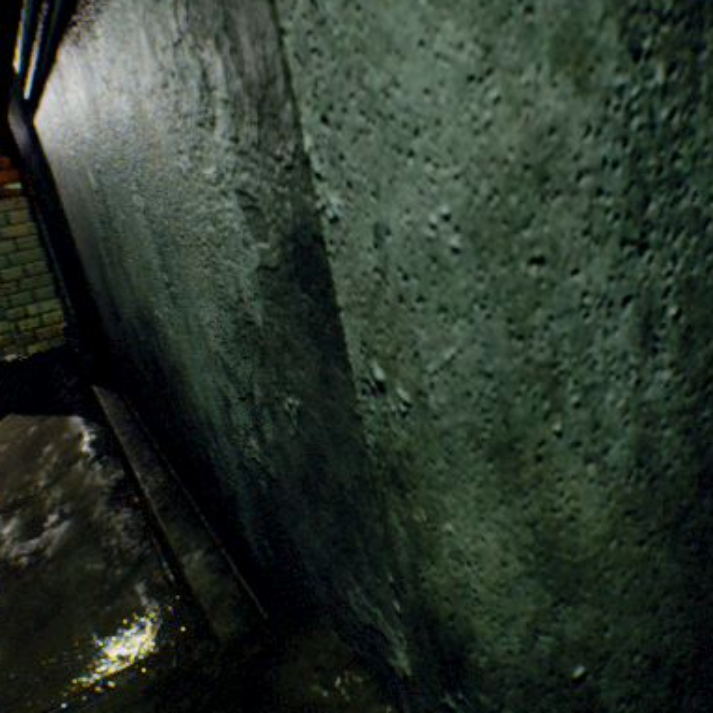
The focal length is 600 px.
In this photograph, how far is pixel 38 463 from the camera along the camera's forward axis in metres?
3.27

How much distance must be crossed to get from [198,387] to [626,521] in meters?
0.91

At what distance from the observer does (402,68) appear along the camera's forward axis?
14.7 inches

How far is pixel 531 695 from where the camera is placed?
1.76 feet

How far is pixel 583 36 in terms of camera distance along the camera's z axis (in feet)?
1.12

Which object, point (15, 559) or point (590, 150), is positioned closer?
point (590, 150)

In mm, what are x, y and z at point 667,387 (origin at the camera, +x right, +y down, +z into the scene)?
(233, 22, 436)

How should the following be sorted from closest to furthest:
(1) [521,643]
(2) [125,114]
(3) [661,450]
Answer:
(3) [661,450]
(1) [521,643]
(2) [125,114]

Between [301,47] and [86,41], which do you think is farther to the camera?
[86,41]

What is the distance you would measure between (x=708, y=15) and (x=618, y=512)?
1.18 ft

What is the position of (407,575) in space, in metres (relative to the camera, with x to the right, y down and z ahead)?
(0.05, 0.21, 0.59)

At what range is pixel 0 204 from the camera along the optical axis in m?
4.19

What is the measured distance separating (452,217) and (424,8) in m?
0.13

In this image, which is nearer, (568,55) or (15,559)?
(568,55)

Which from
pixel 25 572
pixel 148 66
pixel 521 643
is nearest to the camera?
pixel 521 643

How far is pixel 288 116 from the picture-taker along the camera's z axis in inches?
19.0

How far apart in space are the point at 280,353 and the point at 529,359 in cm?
35

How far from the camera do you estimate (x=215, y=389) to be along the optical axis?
108 centimetres

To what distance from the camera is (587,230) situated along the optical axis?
0.38 m

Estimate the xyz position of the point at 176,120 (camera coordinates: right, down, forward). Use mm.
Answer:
(-230, -306, 763)

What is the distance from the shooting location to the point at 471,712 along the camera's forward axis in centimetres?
59

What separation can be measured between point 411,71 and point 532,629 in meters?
0.45

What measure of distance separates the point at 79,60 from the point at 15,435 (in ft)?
10.6
